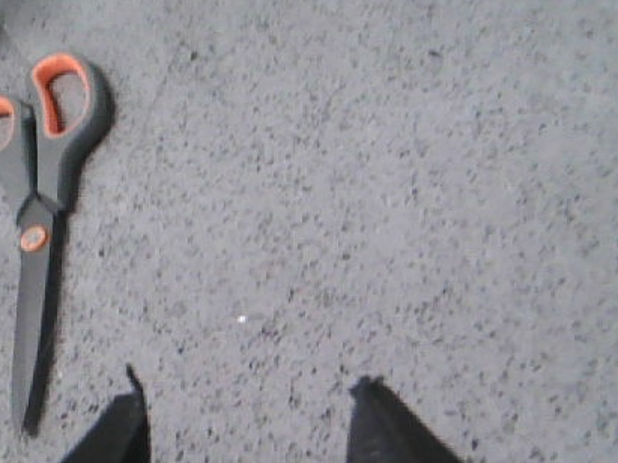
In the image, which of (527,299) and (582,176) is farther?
(582,176)

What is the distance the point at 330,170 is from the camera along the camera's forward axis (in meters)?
0.28

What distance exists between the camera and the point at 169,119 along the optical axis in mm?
324

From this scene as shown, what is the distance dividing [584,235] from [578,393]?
0.05 m

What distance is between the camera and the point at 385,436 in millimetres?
96

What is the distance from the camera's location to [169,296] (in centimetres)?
26.2

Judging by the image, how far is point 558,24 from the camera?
290 millimetres

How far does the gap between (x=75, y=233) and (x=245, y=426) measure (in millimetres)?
122

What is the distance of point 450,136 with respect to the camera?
0.890 ft

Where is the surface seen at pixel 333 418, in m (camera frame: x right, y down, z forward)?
(0.007, 0.055, 0.217)

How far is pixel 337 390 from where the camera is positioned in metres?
0.22

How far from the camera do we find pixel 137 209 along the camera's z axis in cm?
29.5

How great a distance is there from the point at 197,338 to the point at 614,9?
0.20 m

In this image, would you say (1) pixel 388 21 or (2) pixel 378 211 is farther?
(1) pixel 388 21

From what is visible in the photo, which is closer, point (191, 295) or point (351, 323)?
point (351, 323)

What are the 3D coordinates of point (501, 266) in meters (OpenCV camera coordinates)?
(0.059, 0.011, 0.233)

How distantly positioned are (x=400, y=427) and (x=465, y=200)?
0.534ft
